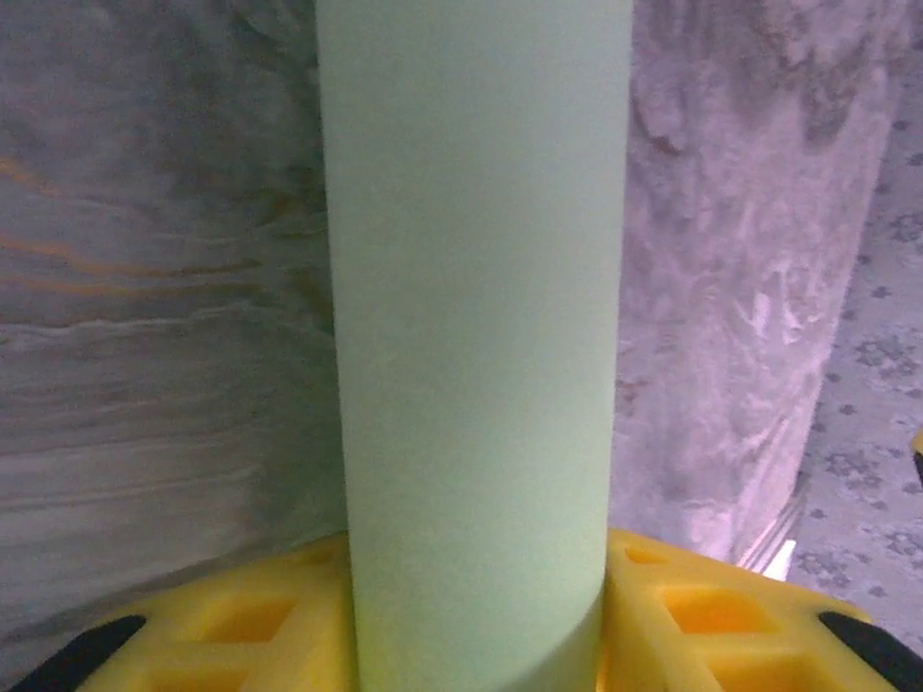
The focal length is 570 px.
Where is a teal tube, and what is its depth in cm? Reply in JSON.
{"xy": [476, 118], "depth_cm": 5.5}
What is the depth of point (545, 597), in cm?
6.9
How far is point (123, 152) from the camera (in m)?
0.07
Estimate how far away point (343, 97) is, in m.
0.06
